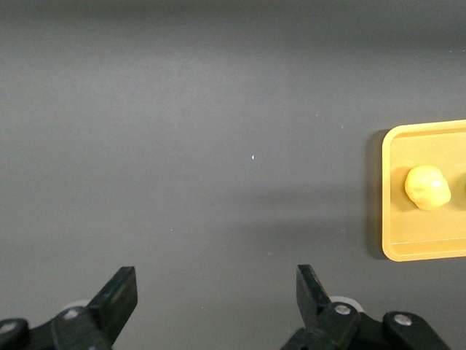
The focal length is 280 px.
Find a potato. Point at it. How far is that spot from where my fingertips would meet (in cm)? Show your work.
Where the fingertips would meet: pixel (217, 284), depth: about 16.4 cm
Potato: pixel (427, 188), depth: about 50.3 cm
Ahead = object depth - fingertip depth = 50.3 - 16.4 = 33.9 cm
Right of the fingertips: about 35.5 cm
Down from the fingertips: about -4.4 cm
Distance = sqrt(ahead^2 + right^2 + down^2) = sqrt(33.9^2 + 35.5^2 + (-4.4)^2) = 49.3 cm
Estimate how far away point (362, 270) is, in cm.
58.4
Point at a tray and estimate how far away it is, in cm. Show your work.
Location: (422, 246)
Edge pixels: (423, 123), (423, 259)
Span in pixels = 259 - 123 = 136 px
Physical span: about 26.4 cm
Depth = focal length * physical span / span in pixels = 280 * 26.4 / 136 = 54.4 cm
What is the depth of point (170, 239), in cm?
57.4
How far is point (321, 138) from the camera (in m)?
0.539
